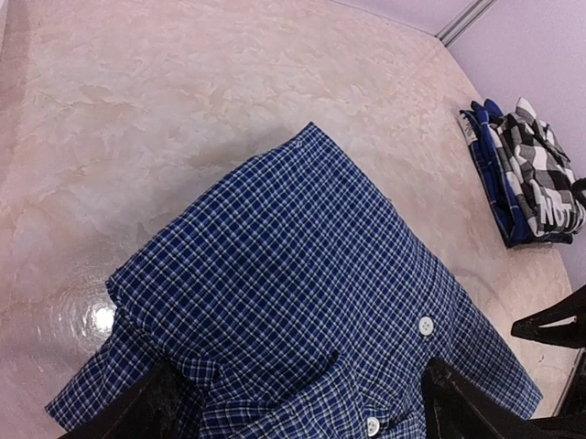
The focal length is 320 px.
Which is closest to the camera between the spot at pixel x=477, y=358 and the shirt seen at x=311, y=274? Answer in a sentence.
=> Of the spot at pixel x=477, y=358 and the shirt seen at x=311, y=274, the shallower in depth is the shirt seen at x=311, y=274.
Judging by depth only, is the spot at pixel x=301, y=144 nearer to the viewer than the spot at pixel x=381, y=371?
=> Nope.
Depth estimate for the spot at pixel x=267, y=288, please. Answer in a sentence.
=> From the look of it, the spot at pixel x=267, y=288 is 15.9 cm from the camera.
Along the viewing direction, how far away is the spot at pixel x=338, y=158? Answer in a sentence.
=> The spot at pixel x=338, y=158 is at a depth of 21.5 cm.
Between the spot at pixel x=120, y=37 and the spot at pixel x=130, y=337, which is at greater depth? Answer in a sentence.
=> Of the two, the spot at pixel x=120, y=37 and the spot at pixel x=130, y=337, the farther is the spot at pixel x=120, y=37.
